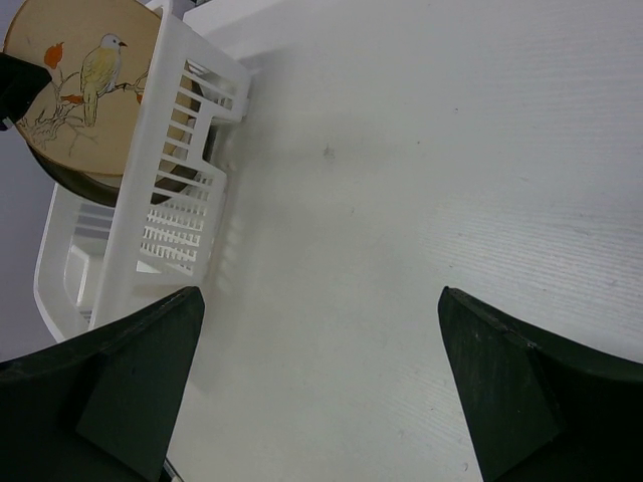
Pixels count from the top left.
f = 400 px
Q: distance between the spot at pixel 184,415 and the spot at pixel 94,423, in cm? 50 centimeters
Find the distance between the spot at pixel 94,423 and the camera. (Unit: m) 0.08 meters
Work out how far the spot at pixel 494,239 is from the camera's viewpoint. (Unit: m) 0.28 meters
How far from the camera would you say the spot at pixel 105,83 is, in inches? 17 inches
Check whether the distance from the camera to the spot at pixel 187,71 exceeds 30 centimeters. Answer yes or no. Yes
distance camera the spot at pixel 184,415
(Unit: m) 0.53 meters
